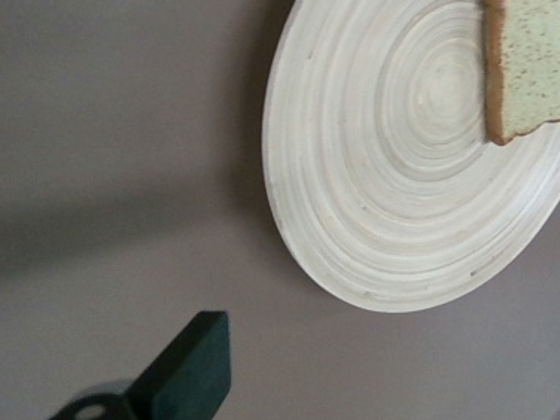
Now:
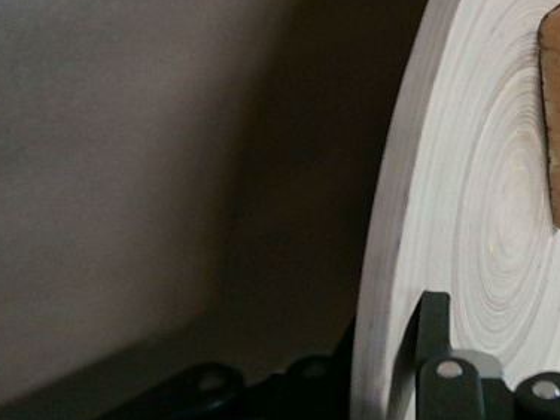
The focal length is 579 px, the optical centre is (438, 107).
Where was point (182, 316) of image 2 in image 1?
[262, 48]
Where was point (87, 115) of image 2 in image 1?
out of view
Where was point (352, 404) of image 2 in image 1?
on the gripper
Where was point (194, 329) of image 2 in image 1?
[265, 58]
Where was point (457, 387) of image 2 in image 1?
on the gripper
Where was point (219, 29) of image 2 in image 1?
out of view
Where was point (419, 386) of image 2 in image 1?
on the gripper
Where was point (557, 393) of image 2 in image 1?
on the gripper
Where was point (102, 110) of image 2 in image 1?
out of view
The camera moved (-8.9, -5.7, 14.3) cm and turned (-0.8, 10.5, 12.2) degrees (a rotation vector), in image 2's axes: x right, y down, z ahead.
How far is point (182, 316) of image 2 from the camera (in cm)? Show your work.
Same point in image 1: (262, 48)
Lens distortion: small
With the camera's turn undone = (262, 48) rotated by (0.8, -10.5, -12.2) degrees = (128, 88)
Disparity in y = 88 - 316 = -228 px
Pixels from centre = 88 - 107 = -19 px
Depth = (focal length * move down - pixels from centre * move ahead) / disparity = (579 * (-5.7) - (-19) * 14.3) / (-228) = (-3300.3 - (-271.7)) / (-228) = -3028.6 / (-228) = 13.3 cm
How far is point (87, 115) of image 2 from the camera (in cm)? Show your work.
Same point in image 1: out of view, so can't triangulate
Depth by eye ~ 10.5 cm
